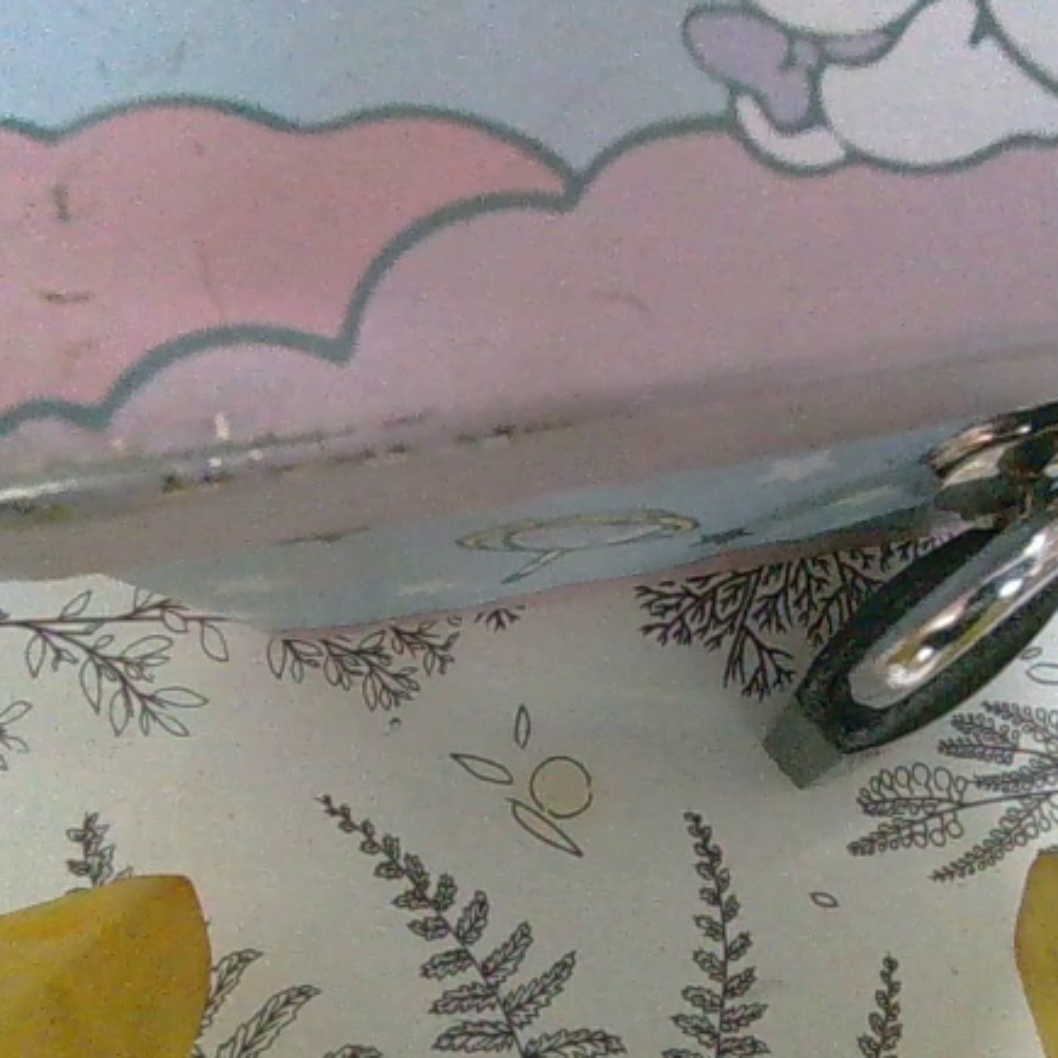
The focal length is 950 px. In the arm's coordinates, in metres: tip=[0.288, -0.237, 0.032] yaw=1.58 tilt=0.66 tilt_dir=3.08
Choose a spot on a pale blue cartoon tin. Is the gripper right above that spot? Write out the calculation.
Pale blue cartoon tin: pixel (533, 276)
Where the gripper would land: (600, 892)
Error right in the image ≈ -0.007 m
Error up in the image ≈ 0.037 m
Image right, in the arm's axes = (cos(yaw), sin(yaw)) = (cos(1.58), sin(1.58)) = (-0.009, 1.000)
Image up, in the arm's axes = (-sin(yaw), cos(yaw)) = (-1.000, -0.009)
Move = error right × image right + error up × image up = -0.007 × (-0.009, 1.000) + 0.037 × (-1.000, -0.009) = (-0.037, -0.007) m
Target = tip + move = (0.288, -0.237) + (-0.037, -0.007) = (0.251, -0.244) m
Length of the move = √((-0.037)² + (-0.007)²) = 0.038 m
Lined up (within 0.02 m)? 0.038 ≥ 0.02, so no
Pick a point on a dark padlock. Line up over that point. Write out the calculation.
Dark padlock: pixel (913, 655)
Where the gripper would land: (600, 892)
Error right in the image ≈ 0.023 m
Error up in the image ≈ 0.023 m
Image right, in the arm's axes = (cos(yaw), sin(yaw)) = (cos(1.58), sin(1.58)) = (-0.009, 1.000)
Image up, in the arm's axes = (-sin(yaw), cos(yaw)) = (-1.000, -0.009)
Move = error right × image right + error up × image up = 0.023 × (-0.009, 1.000) + 0.023 × (-1.000, -0.009) = (-0.023, 0.023) m
Target = tip + move = (0.288, -0.237) + (-0.023, 0.023) = (0.265, -0.214) m
Length of the move = √((-0.023)² + 0.023²) = 0.033 m
Lined up to begin with (within 0.02 m)? 0.033 ≥ 0.02, so no
